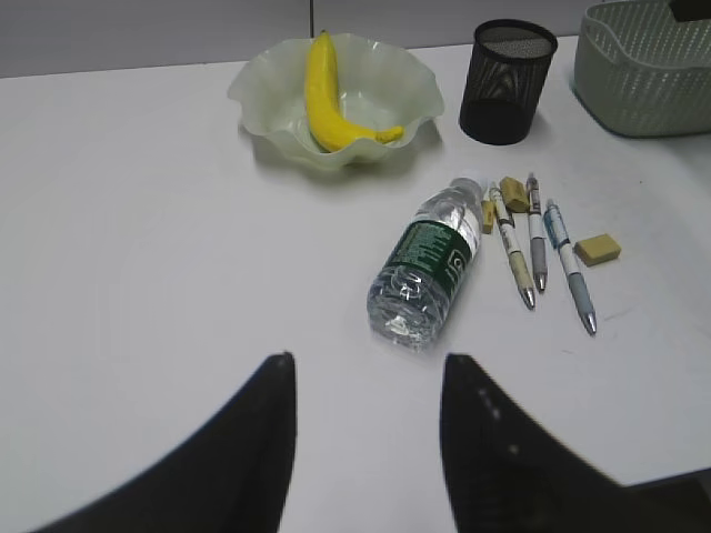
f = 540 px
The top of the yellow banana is 2.2 inches above the work surface.
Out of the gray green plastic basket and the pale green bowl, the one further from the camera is the pale green bowl.
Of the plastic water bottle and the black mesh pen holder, the plastic water bottle is less tall.
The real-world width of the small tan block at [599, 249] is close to 0.9 inches.
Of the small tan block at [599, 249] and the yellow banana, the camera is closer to the small tan block.
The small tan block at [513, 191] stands 0.6 inches high.
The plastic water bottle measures 2.1 inches across.
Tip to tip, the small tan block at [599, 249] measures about 1.3 inches.
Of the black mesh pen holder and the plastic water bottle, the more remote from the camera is the black mesh pen holder.
